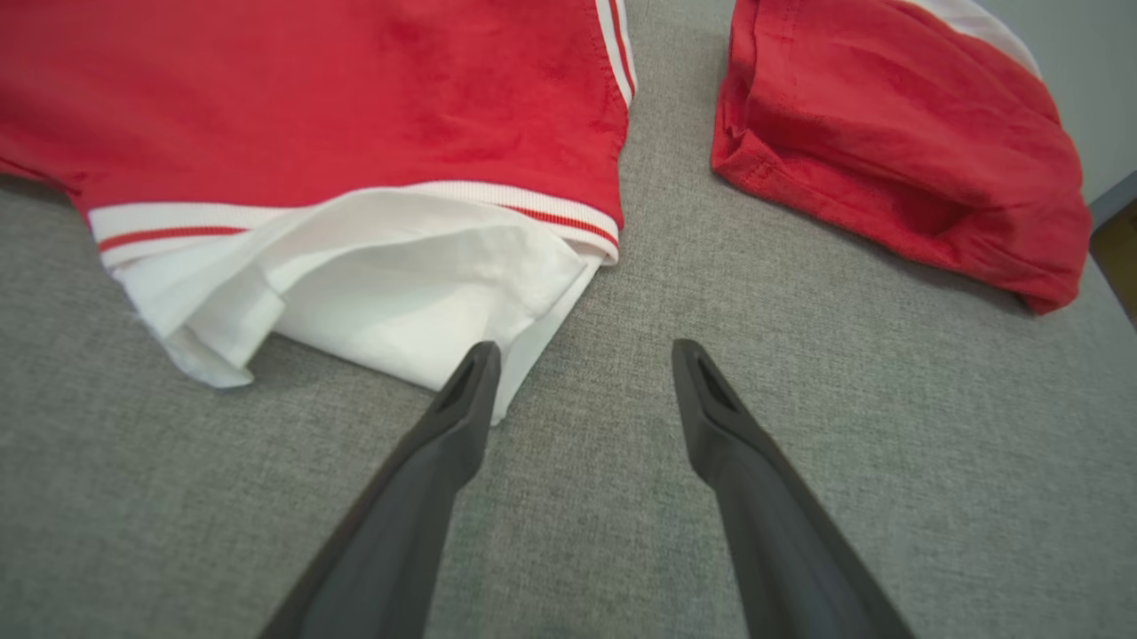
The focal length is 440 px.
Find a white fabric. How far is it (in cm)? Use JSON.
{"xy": [388, 273], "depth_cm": 11.9}
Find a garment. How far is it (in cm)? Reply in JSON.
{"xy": [890, 131], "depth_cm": 15.6}
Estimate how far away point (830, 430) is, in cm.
13.2
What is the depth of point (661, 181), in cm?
17.1
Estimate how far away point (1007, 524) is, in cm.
12.6
